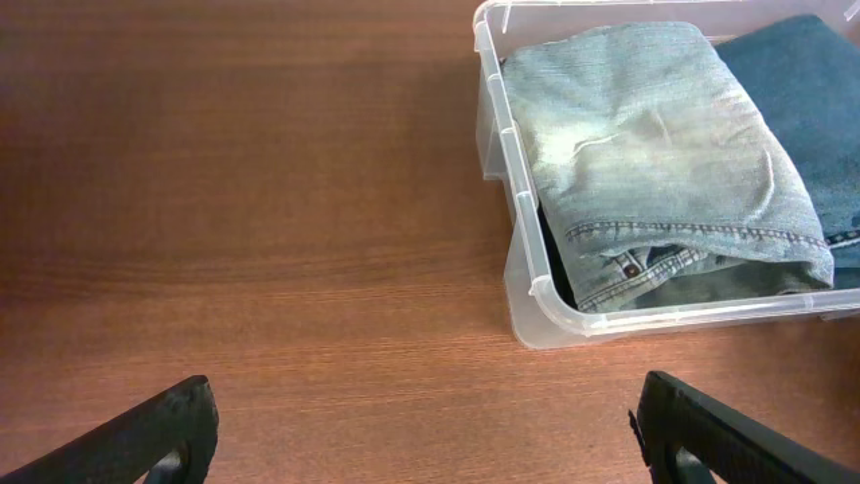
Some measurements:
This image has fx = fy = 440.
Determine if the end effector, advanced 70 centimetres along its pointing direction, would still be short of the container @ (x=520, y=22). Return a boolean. False
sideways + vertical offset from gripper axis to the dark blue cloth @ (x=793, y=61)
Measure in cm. 30.6 centimetres right and 5.0 centimetres up
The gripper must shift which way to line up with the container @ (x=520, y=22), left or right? Right
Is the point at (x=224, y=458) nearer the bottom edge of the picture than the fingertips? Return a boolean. True
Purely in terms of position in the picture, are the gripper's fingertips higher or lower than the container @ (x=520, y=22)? Lower
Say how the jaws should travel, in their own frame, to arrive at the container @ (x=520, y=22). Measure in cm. 7.6 centimetres right, 7.9 centimetres up and 34.3 centimetres forward
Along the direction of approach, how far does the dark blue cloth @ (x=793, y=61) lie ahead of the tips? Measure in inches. 12.8 inches
